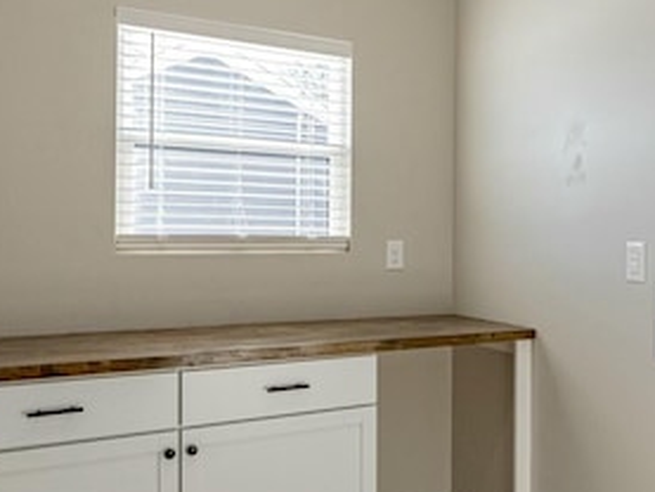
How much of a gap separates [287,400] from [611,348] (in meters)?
1.06

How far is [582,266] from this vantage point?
2.31 metres

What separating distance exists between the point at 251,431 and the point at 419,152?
4.89ft

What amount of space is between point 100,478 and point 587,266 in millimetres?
1625

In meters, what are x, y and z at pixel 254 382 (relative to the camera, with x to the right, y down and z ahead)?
(-0.21, 0.42, 2.25)

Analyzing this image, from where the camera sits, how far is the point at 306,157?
300 centimetres

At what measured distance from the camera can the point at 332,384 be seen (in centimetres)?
234

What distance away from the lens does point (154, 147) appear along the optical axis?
2776 mm

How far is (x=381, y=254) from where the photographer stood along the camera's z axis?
309 cm

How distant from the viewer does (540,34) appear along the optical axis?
2557 mm

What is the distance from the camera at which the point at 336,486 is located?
235cm

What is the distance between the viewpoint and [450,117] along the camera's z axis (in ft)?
10.5

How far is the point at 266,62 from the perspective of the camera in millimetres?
2930

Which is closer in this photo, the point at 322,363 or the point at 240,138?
the point at 322,363

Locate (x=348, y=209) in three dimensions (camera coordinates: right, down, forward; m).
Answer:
(0.11, -0.16, 3.04)

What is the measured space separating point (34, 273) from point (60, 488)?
2.73 ft

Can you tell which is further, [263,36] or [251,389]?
[263,36]

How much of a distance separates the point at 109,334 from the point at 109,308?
0.36 ft

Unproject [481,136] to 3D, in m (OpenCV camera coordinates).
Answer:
(0.68, -0.48, 2.97)

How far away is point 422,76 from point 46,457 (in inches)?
82.2
